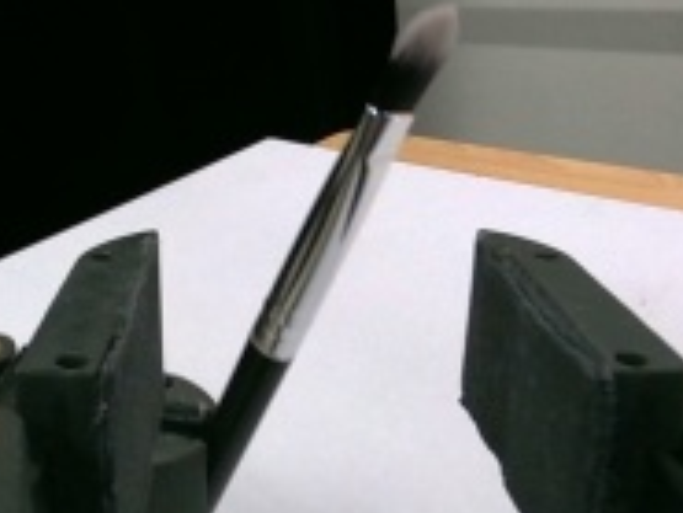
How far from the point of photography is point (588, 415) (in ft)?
0.25

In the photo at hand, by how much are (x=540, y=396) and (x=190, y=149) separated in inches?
61.69

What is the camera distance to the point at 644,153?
158.2 centimetres

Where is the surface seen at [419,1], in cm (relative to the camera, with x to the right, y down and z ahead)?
(16.6, -56.2, 179.3)

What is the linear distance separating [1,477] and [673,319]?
0.35 meters

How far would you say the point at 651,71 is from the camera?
151.2 centimetres

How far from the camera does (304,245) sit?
0.11 meters

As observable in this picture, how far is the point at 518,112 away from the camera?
1.73 metres

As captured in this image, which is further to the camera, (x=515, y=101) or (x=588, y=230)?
(x=515, y=101)

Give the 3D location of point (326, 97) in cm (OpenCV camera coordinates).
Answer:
(-3.4, -32.2, 163.4)

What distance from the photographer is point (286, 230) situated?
0.50 metres

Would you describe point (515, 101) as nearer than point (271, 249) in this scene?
No

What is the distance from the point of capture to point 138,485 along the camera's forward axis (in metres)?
0.08

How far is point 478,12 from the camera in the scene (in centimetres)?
170.4

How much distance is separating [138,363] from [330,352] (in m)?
0.29

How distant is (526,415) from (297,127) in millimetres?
1625

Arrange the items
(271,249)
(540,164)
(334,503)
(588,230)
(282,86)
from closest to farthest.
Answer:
1. (334,503)
2. (588,230)
3. (271,249)
4. (540,164)
5. (282,86)
